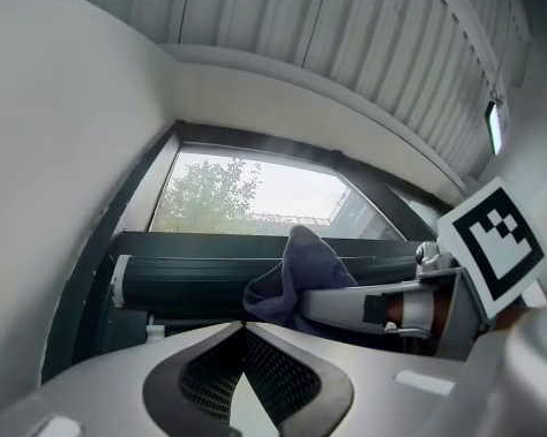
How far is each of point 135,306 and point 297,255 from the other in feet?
0.52

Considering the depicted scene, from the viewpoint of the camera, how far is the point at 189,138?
2.494ft

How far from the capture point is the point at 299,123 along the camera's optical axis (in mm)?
908

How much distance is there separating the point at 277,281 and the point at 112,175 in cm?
29.9

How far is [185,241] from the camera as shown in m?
0.21

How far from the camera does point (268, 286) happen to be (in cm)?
15.3

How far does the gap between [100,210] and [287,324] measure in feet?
0.93

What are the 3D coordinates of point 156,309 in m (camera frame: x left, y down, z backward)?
(0.107, 0.084, -0.124)

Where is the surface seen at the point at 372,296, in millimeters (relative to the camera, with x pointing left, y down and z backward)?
(-68, 50, -106)

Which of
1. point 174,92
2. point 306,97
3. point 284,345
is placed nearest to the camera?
point 284,345

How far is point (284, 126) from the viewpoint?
0.89m

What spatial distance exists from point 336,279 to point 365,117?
46.64 inches

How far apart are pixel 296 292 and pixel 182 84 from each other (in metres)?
0.91

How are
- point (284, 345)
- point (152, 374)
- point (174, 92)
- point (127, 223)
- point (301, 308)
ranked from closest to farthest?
point (152, 374)
point (284, 345)
point (301, 308)
point (127, 223)
point (174, 92)

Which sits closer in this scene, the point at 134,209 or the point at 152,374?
the point at 152,374

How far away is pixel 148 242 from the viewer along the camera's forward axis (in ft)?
0.62

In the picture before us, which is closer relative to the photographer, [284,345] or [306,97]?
[284,345]

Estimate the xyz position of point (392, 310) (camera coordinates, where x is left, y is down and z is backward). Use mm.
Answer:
(-82, 57, -97)

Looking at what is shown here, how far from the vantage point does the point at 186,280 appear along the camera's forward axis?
141mm

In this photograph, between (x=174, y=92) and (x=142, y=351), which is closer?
(x=142, y=351)

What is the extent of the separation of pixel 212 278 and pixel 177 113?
86.5cm

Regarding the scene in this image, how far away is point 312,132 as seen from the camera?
95.6cm

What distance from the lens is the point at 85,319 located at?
0.277ft
